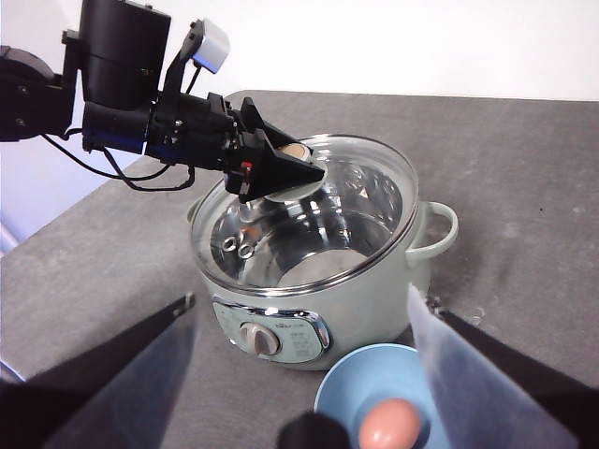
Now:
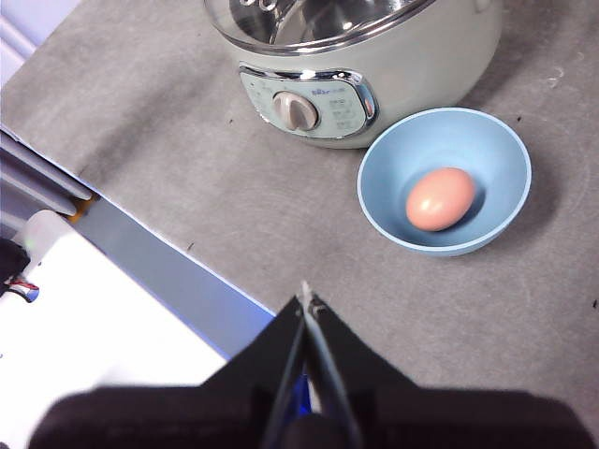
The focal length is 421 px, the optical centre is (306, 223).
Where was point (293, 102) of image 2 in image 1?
[258, 332]
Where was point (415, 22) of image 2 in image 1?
[363, 278]
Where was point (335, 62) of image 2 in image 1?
[296, 304]
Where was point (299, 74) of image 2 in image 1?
[264, 310]
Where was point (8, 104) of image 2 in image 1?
out of view
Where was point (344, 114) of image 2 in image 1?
[303, 344]
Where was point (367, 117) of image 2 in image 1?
[323, 347]
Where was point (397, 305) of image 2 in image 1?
out of view
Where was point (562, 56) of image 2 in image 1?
[482, 298]
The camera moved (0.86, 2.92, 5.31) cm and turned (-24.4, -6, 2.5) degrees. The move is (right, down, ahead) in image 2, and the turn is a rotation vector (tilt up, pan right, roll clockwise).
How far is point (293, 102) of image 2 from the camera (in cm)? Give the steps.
Same point in image 1: (258, 332)
Lens distortion: small
Without the rotation = (258, 332) rotated by (24.4, 6, -2.5) degrees = (304, 150)
Parallax in y = 150 - 102 = 48 px
Pixels from centre = 150 - 223 = -73 px
Depth = (focal length * move down - pixels from centre * move ahead) / parallax = (421 * 2.92 - (-73) * 5.31) / 48 = (1229.32 - (-387.63)) / 48 = 1616.95 / 48 = 33.7 cm
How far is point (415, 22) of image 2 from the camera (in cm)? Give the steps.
Same point in image 1: (363, 278)
Lens distortion: small
Without the rotation = (363, 278) rotated by (24.4, 6, -2.5) degrees = (411, 90)
Parallax in y = 90 - 22 = 68 px
Pixels from centre = 90 - 223 = -133 px
Depth = (focal length * move down - pixels from centre * move ahead) / parallax = (421 * 2.92 - (-133) * 5.31) / 68 = (1229.32 - (-706.23)) / 68 = 1935.55 / 68 = 28.5 cm
